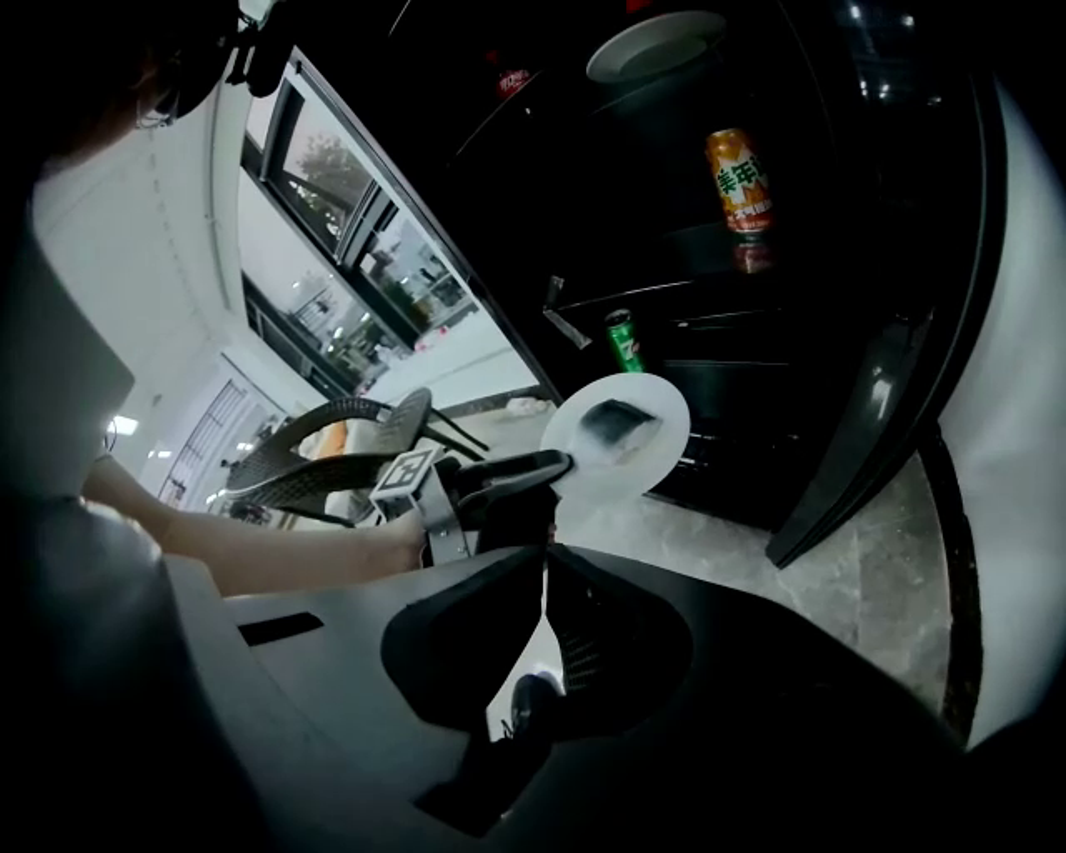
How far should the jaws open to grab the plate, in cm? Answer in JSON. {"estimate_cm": 11.3}
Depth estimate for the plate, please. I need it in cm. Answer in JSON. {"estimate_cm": 19.9}
